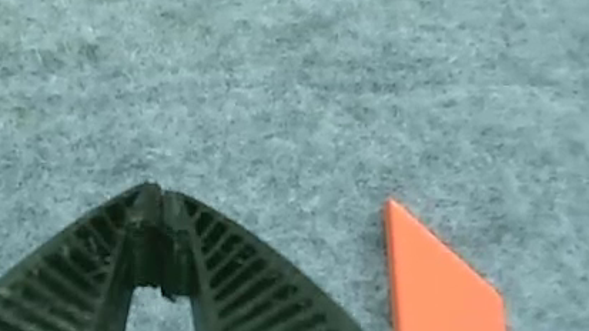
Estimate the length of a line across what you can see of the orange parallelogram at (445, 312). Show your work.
Physical size ≈ 2.7 cm
Opposite edges: (392, 318), (504, 306)
Size in the image = √((504 − 392)² + (318 − 306)²) = 113 px
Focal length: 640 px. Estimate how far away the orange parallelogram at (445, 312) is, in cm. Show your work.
Distance from the camera = focal length × physical size / size in the image = 640 × 2.7 / 113 = 15.3 cm
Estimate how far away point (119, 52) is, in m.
0.184
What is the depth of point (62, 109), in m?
0.180
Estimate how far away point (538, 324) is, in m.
0.161
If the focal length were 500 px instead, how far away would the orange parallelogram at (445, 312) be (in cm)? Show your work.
Distance from the camera = focal length × physical size / size in the image = 500 × 2.7 / 113 = 11.9 cm
